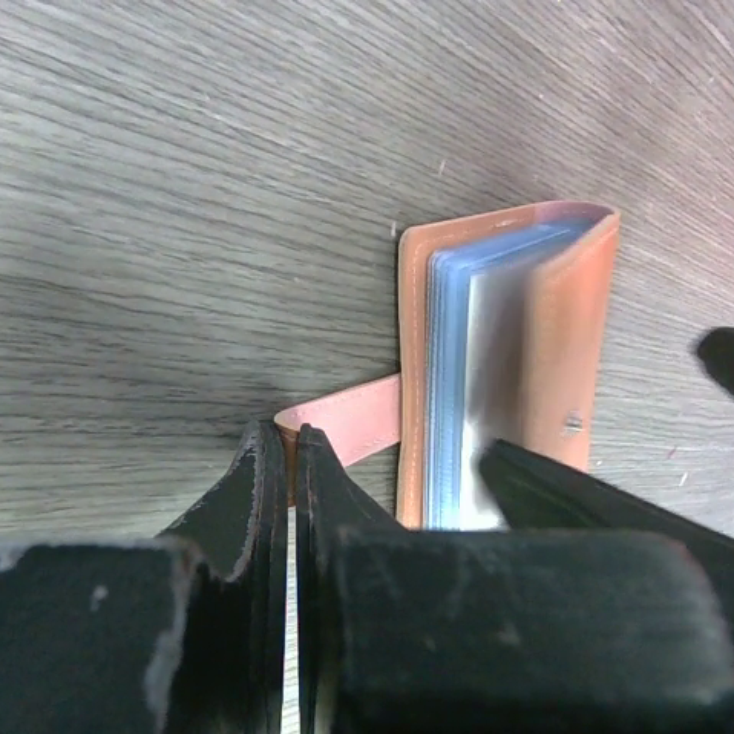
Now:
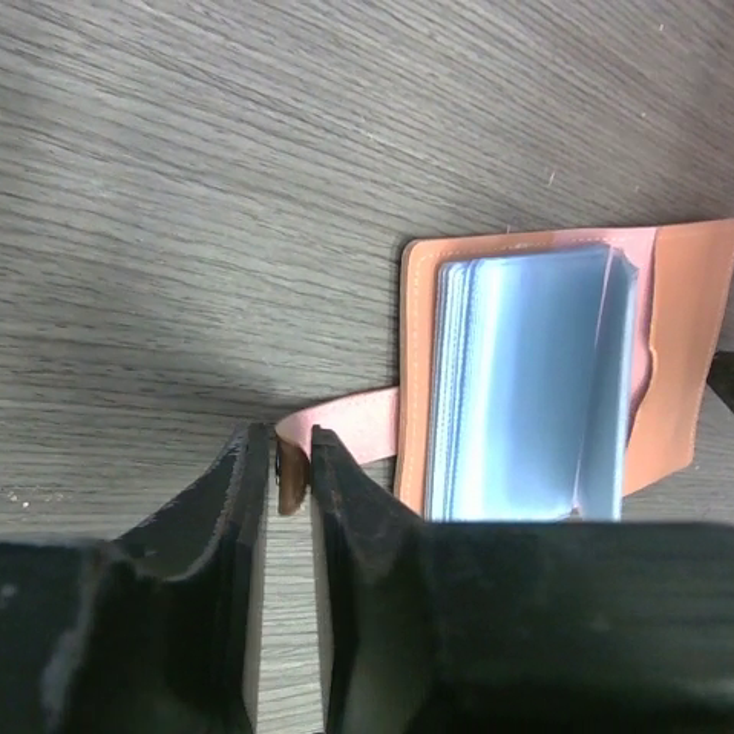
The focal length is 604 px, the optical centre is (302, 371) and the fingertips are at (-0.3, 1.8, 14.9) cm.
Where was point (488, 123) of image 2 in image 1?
[365, 103]
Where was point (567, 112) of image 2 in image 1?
[458, 92]
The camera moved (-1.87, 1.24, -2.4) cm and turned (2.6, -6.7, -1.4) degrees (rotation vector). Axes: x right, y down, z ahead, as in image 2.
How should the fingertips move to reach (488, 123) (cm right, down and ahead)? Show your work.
In image 1: (365, 103)
Lens distortion: small
With the camera's turn undone = (365, 103) rotated by (-2.6, 6.7, 1.4) degrees = (442, 133)
Disparity in x = 442 - 488 = -46 px
Pixels from centre = 442 - 302 = 140 px
Depth = (focal length × move right - pixels from centre × move ahead) / disparity = (604 × (-1.87) - 140 × (-2.4)) / (-46) = (-1129.48 - (-336)) / (-46) = -793.48 / (-46) = 17.2 cm
Right of the camera = (x - centre x) × depth / focal length = (488 - 302) × 17.2 / 604 = 5.3 cm
Down from the camera = (y - centre y) × depth / focal length = (123 - 371) × 17.2 / 604 = -7.1 cm
From the fingertips = (right, down, depth) - fingertips = (5.3, -7.1, 17.2) - (-0.3, 1.8, 14.9) = (5.6, -8.9, 2.3) cm
Between the fingers? no
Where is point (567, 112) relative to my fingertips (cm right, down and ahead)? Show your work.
In image 1: (458, 92)
Lens distortion: small, but the shift is too small to rely on once the turn is undone
Depth by eye ≈ 18.0 cm
Right of the camera = (x - centre x) × depth / focal length = (567 - 302) × 18.0 / 604 = 7.9 cm
Down from the camera = (y - centre y) × depth / focal length = (112 - 371) × 18.0 / 604 = -7.7 cm
From the fingertips = (right, down, depth) - fingertips = (7.9, -7.7, 18.0) - (-0.3, 1.8, 14.9) = (8.2, -9.5, 3.1) cm
Between the fingers? no
